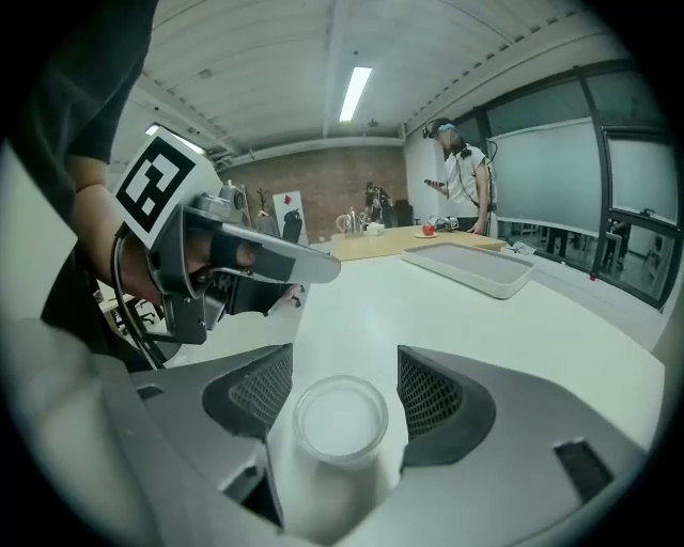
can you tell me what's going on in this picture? a gripper's jaws are on either side of a round clear container on a white table, with another hand-held device on the left and a person wearing a cap standing in the background of a workspace.
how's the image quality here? it's a wide fisheye view with dark corners, fairly evenly lit but a bit soft in the details.
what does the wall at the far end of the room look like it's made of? reddish-brown brick
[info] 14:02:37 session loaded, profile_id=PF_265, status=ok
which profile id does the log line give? PF_265
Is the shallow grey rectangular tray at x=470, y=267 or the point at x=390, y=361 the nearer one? the point at x=390, y=361
